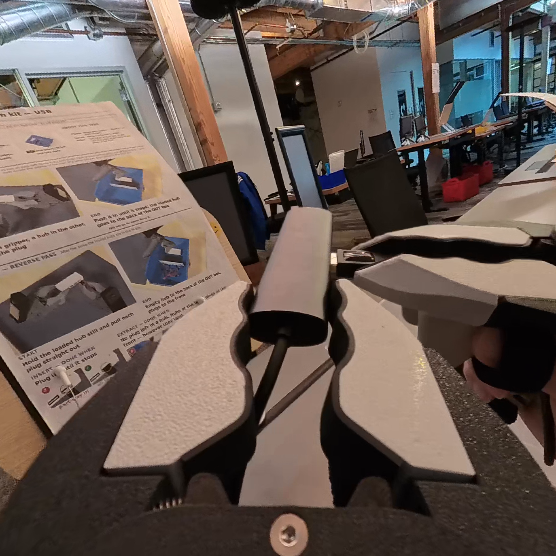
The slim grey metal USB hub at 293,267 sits 5 in from the camera.
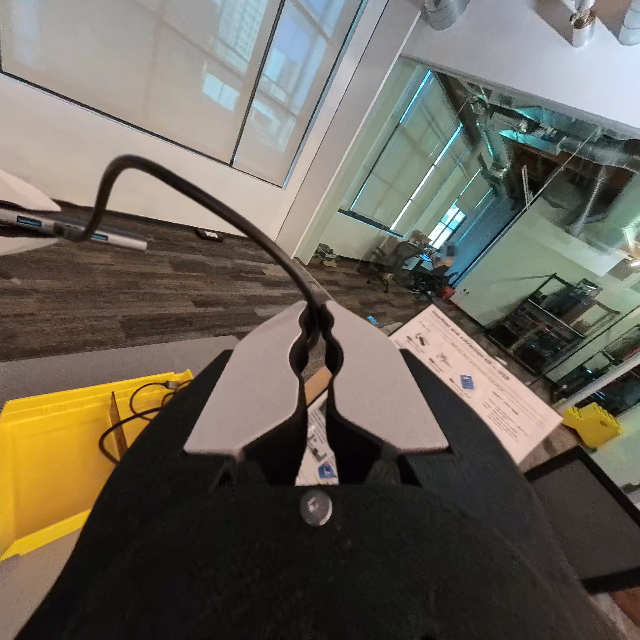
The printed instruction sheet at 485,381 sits 19 in from the camera.
